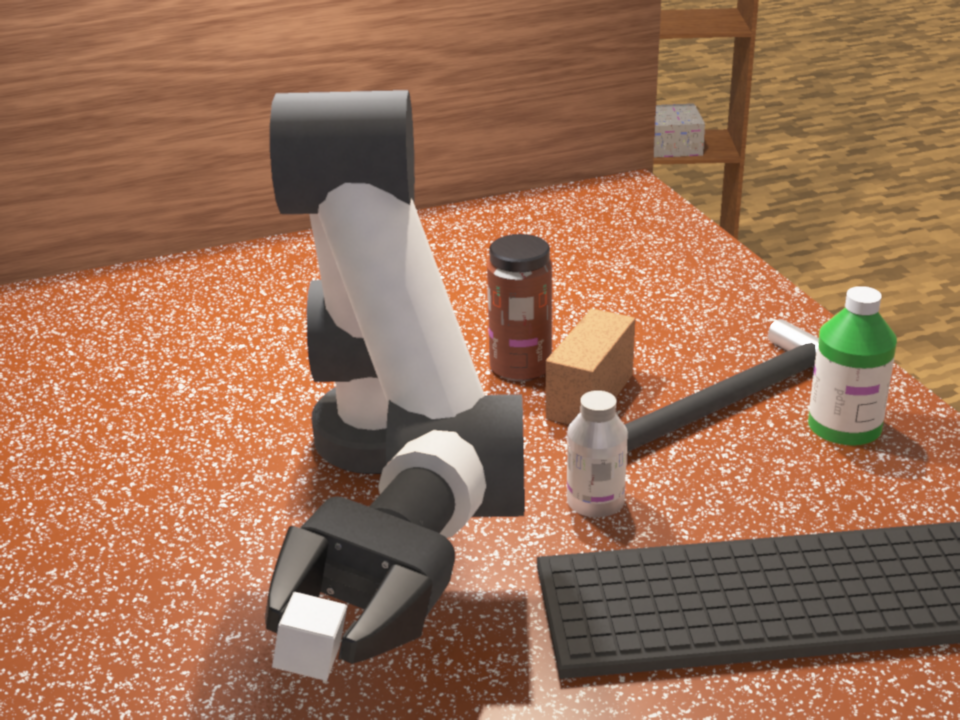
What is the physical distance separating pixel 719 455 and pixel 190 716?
0.539 meters

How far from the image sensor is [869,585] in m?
1.015

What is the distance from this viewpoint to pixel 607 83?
169.8 centimetres

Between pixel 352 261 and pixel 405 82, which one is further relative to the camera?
pixel 405 82

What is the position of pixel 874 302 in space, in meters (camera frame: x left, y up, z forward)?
(-0.357, 0.052, 1.150)

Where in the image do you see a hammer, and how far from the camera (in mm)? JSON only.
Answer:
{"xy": [730, 386], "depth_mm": 1256}

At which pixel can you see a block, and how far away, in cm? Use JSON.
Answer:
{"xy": [309, 636], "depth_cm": 75.4}

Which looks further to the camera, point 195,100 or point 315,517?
point 195,100

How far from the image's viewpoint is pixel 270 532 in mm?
1118

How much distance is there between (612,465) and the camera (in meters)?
1.098

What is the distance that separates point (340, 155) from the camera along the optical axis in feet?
3.160

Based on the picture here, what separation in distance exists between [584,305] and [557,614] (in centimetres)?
52.7

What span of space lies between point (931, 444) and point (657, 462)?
0.860 ft

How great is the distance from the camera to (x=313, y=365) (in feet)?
3.742

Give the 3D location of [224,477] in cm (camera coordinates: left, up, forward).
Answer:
(23.9, -11.0, 118.9)

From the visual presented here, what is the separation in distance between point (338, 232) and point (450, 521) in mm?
238

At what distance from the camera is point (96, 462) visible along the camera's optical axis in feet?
3.986

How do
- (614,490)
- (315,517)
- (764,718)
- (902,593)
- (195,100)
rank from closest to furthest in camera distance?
(315,517)
(764,718)
(902,593)
(614,490)
(195,100)

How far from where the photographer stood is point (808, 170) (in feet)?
13.563
